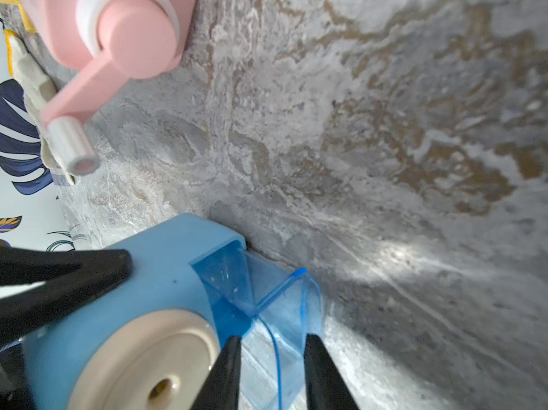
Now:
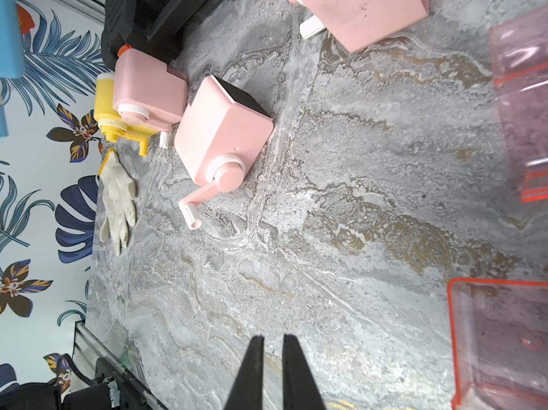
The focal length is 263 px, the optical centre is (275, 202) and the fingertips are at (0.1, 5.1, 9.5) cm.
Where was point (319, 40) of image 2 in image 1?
out of view
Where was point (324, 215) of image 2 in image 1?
[380, 110]
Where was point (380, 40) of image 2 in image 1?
out of view
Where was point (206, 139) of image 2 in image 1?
out of view
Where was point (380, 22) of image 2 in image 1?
out of view
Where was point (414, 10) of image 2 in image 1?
out of view
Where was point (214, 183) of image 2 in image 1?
[104, 57]
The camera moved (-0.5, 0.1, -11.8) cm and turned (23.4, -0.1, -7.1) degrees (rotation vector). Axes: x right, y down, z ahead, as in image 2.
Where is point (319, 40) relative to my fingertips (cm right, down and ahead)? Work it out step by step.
In image 1: out of view, so can't triangulate
Depth by eye ≈ 21.6 cm
Right of the camera ≈ 3.6 cm
Down from the camera ≈ -12.4 cm
From the fingertips = (right, down, depth) − fingertips = (3.6, -12.4, 21.6) − (0.1, 5.1, 9.5) = (3.5, -17.5, 12.1) cm
Is that point where the fingertips would close? no
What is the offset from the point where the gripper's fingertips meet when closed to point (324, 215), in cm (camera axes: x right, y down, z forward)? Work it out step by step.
In image 1: (380, 110)
Lens distortion: small
Corrected for the turn = (380, 110) rotated by (-23.4, 0.1, 7.1) degrees = (379, 234)
Parallax in x = 379 − 324 = 55 px
Pixels from centre = 379 − 275 = 104 px
Depth = (focal length × move right − pixels from centre × move ahead) ÷ parallax = (263 × (-0.5) − 104 × (-11.8)) ÷ 55 = (-131.5 − (-1227.2)) ÷ 55 = 1095.7 ÷ 55 = 19.9 cm
Right of the camera = (x − centre x) × depth ÷ focal length = (324 − 275) × 19.9 ÷ 263 = 3.7 cm
Down from the camera = (y − centre y) × depth ÷ focal length = (215 − 202) × 19.9 ÷ 263 = 1.0 cm
From the fingertips = (right, down, depth) − fingertips = (3.7, 1.0, 19.9) − (0.1, 5.1, 9.5) = (3.6, -4.1, 10.4) cm
Is that point where the fingertips would close? no
